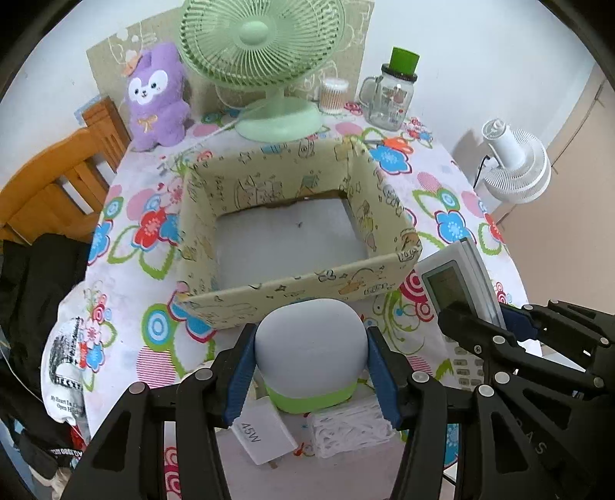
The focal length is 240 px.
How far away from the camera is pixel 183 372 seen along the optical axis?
0.713 ft

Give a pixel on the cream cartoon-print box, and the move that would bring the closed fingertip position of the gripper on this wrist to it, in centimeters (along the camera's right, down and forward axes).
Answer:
(292, 292), offset (-1.3, -1.7, 4.4)

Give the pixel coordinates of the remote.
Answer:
(450, 285)

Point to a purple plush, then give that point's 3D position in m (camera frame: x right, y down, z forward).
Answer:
[156,96], at (-0.282, -0.315, 0.276)

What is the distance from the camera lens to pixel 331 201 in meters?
0.314

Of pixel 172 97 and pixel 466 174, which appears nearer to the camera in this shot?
pixel 172 97

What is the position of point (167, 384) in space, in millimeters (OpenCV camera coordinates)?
(-164, 133, 210)

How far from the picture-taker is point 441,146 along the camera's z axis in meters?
0.433

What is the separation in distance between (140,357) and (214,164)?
0.241m

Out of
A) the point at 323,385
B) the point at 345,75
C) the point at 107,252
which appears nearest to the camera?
the point at 323,385

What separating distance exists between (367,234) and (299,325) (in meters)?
0.186

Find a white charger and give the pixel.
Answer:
[261, 435]

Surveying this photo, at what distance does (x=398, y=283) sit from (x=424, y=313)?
7.5 cm

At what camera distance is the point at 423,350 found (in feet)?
0.809

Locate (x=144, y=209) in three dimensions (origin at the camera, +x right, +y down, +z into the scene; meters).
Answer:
(-0.267, -0.095, 0.305)

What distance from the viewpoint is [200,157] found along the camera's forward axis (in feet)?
1.173

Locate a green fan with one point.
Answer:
[265,46]

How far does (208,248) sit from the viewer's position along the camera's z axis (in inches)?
8.87

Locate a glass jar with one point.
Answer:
[390,96]

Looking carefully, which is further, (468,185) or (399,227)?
(468,185)

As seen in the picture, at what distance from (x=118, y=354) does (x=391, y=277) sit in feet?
1.095

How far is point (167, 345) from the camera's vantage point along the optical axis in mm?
228

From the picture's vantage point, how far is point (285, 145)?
0.747 feet
